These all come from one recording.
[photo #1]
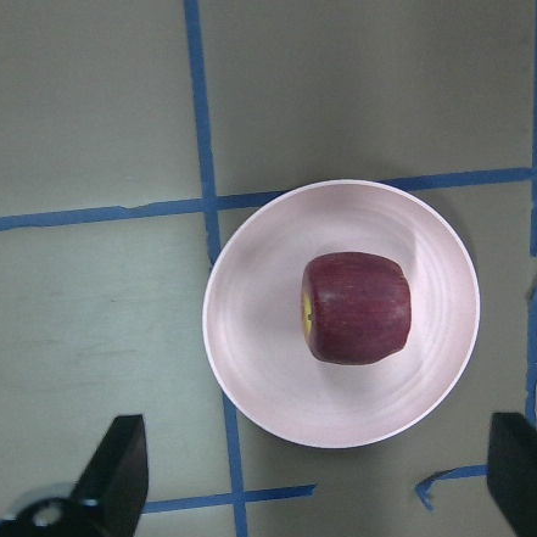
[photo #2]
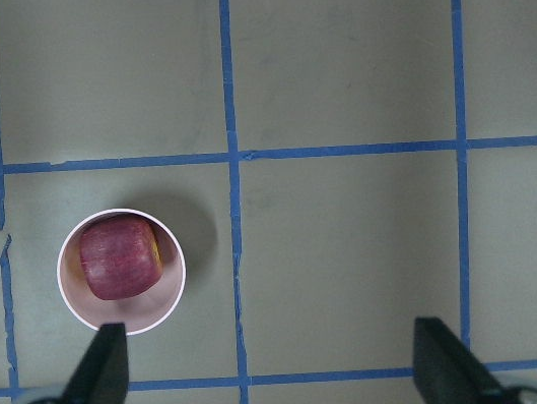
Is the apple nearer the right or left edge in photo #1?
right
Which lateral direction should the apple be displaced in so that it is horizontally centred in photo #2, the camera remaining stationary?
right
